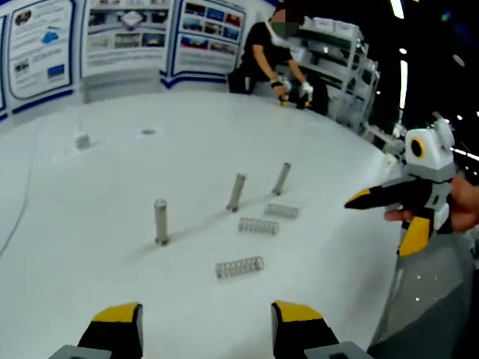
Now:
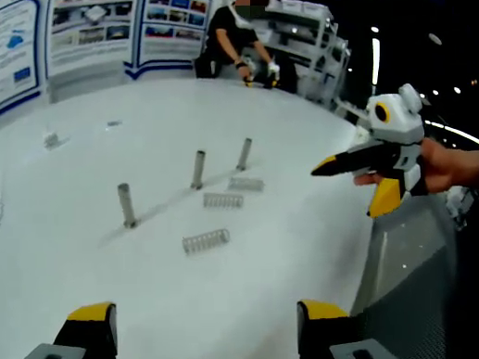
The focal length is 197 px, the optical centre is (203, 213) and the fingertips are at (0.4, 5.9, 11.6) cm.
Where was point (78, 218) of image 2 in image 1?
[106, 227]
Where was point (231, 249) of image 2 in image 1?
[264, 278]
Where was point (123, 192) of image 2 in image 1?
[160, 209]
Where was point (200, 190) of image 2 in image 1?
[236, 213]
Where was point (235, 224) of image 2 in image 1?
[270, 251]
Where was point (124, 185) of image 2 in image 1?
[161, 201]
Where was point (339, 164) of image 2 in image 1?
[372, 198]
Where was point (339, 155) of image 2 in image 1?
[373, 188]
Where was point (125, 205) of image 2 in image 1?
[159, 221]
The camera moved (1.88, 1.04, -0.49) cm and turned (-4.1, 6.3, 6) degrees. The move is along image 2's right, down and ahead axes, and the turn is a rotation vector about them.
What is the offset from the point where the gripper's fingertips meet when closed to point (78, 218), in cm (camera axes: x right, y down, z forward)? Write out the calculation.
Match in image 1: (106, 227)
Lens distortion: too large to triangulate
Depth ≈ 21.9 cm
Right of the camera ≈ -16.3 cm
Down from the camera ≈ 0.7 cm
From the fingertips = (right, down, depth) - fingertips = (-16.3, 0.7, 21.9) - (0.4, 5.9, 11.6) = (-16.7, -5.2, 10.3) cm
Between the fingers? no
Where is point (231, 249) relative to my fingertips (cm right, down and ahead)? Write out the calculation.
Match in image 1: (264, 278)
Lens distortion: too large to triangulate
Depth ≈ 22.0 cm
Right of the camera ≈ 3.2 cm
Down from the camera ≈ 4.2 cm
From the fingertips = (right, down, depth) - fingertips = (3.2, 4.2, 22.0) - (0.4, 5.9, 11.6) = (2.8, -1.7, 10.4) cm
Between the fingers? no
